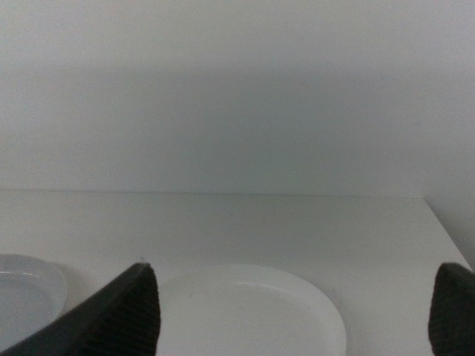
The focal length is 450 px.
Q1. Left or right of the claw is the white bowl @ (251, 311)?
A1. Left.

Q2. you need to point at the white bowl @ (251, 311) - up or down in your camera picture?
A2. Down.

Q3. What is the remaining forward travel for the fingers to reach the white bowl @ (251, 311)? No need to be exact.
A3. 25 centimetres.

